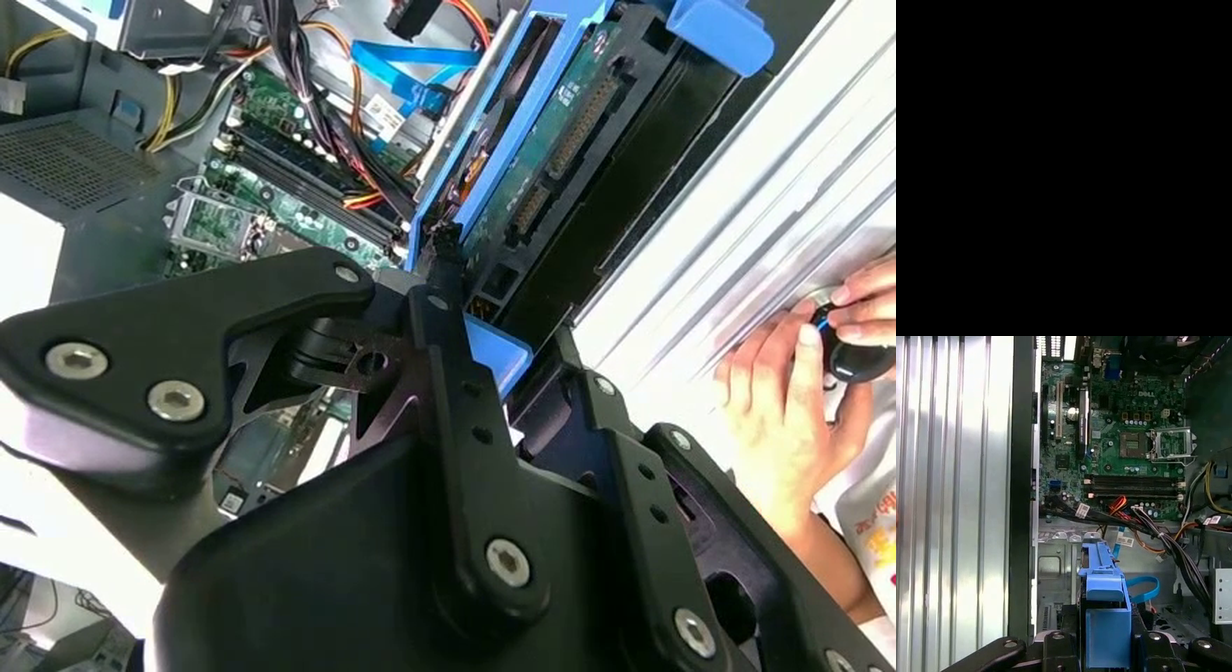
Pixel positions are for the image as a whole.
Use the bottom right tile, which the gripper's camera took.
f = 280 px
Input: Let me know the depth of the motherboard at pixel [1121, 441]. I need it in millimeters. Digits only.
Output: 432
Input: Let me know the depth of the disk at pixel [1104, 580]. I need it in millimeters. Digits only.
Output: 127
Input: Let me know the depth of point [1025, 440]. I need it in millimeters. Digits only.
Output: 270
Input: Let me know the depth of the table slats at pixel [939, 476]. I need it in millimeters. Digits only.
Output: 439
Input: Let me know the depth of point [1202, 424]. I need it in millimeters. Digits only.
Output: 393
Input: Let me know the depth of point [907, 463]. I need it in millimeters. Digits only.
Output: 439
